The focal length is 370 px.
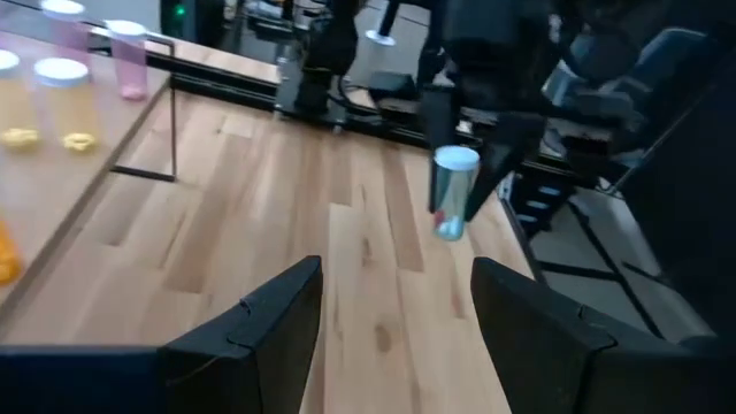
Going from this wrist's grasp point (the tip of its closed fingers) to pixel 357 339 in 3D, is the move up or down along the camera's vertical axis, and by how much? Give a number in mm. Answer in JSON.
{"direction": "down", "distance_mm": 118}

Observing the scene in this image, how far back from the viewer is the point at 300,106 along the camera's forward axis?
642 millimetres

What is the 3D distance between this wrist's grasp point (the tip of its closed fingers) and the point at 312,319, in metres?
0.031

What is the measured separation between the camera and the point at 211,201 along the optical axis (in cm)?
46.3

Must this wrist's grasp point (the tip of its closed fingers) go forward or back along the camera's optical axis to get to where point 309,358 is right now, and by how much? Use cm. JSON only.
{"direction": "back", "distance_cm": 1.8}

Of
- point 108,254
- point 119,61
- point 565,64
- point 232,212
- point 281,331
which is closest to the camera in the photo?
point 281,331

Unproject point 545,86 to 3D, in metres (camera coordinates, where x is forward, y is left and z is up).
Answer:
(0.271, -0.129, 0.090)

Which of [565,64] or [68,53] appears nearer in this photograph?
[565,64]

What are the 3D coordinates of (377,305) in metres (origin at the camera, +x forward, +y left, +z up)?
(0.432, -0.009, -0.110)

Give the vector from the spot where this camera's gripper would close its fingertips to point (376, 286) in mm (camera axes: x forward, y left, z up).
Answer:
(340, 2, -74)

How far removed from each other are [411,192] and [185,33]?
138.0 centimetres

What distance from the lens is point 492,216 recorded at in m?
0.622

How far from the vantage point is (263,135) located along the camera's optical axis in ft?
1.933

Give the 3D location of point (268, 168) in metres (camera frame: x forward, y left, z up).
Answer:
(0.537, 0.147, 0.060)

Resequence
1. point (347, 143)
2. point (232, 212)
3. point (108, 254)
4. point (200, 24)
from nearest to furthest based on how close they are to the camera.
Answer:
point (108, 254) → point (232, 212) → point (347, 143) → point (200, 24)

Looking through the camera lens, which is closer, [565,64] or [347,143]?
[565,64]

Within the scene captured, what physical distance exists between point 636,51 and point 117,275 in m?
0.463

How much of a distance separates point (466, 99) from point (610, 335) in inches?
9.81

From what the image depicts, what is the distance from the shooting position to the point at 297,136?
616 millimetres

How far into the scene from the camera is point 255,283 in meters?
0.402

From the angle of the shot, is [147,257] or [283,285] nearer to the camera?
[283,285]

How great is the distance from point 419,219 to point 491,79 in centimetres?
31.1

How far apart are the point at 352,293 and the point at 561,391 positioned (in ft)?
1.229

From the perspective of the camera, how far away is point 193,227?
0.429 m

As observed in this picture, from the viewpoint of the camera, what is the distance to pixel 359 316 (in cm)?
41.4

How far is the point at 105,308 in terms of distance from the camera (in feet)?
1.105

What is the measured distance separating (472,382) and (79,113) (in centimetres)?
42.7
